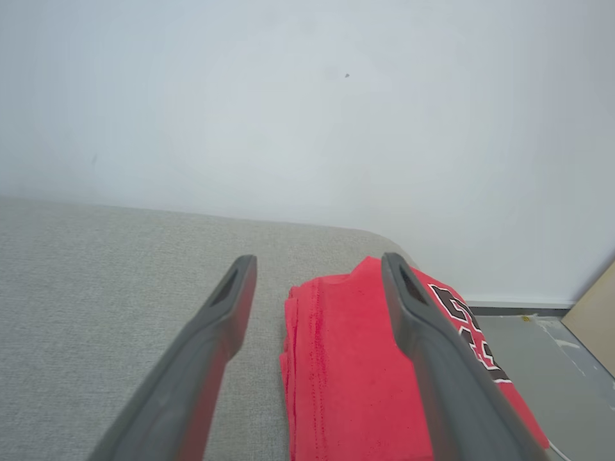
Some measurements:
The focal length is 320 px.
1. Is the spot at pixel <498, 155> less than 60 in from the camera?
yep
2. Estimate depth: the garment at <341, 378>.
The garment at <341, 378> sits about 8.1 in away.
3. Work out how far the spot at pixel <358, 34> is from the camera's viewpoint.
18.9 in.
